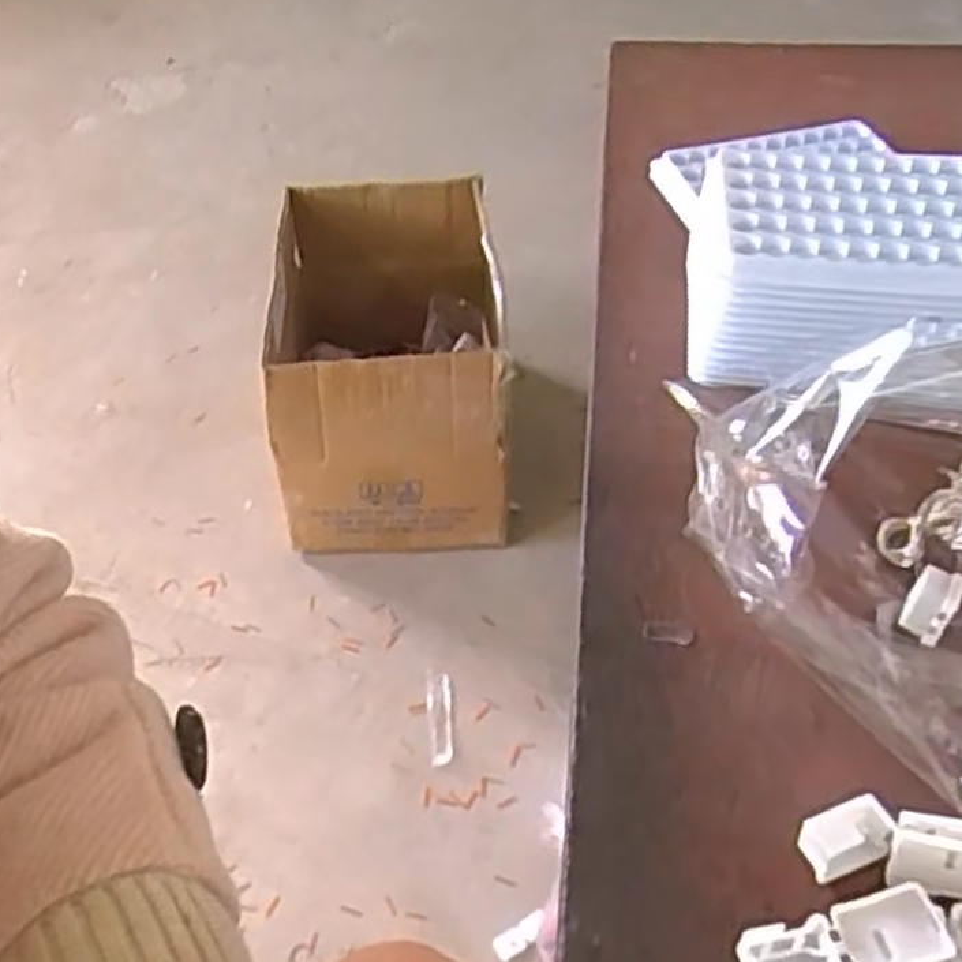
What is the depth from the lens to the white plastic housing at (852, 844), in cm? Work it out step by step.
Opposite edges: (804, 859), (892, 817)
Physical span across the line of sight: about 2.9 cm
Span in pixels = sqrt((892 - 804)^2 + (859 - 817)^2) = 98 px
Focal length: about 1030 px
Distance = focal length * physical span / span in pixels = 1030 * 2.9 / 98 = 30.5 cm
